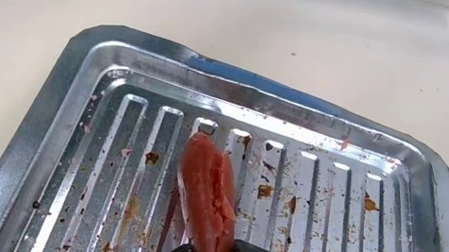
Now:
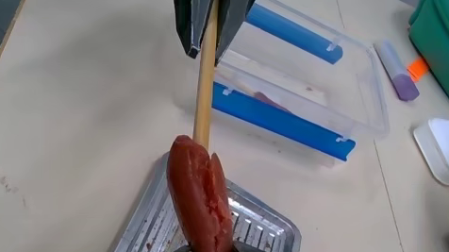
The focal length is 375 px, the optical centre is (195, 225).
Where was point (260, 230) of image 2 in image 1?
[345, 171]
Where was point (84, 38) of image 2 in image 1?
out of view
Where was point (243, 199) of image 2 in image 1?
[292, 107]
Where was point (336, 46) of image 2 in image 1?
out of view
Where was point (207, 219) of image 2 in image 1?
moved
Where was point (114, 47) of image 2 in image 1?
out of view
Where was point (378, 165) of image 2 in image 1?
out of view
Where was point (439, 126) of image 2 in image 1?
out of view
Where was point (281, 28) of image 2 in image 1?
out of view
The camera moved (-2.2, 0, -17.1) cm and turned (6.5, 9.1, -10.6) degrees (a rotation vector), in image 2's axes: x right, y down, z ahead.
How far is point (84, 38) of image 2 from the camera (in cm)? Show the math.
In image 1: out of view, so can't triangulate
Estimated depth ≈ 33.3 cm
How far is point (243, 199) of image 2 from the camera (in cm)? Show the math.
In image 1: (292, 107)
Lens distortion: small
Corrected for the turn = (292, 107) rotated by (-6.5, -9.1, 10.6) degrees = (244, 168)
Parallax in y = 168 - 199 = -31 px
Pixels from centre = 168 - 225 = -57 px
Depth = (focal length × move down - pixels from centre × move ahead) / parallax = (375 × 0 - (-57) × (-17.1)) / (-31) = (0 - 974.7) / (-31) = -974.7 / (-31) = 31.4 cm
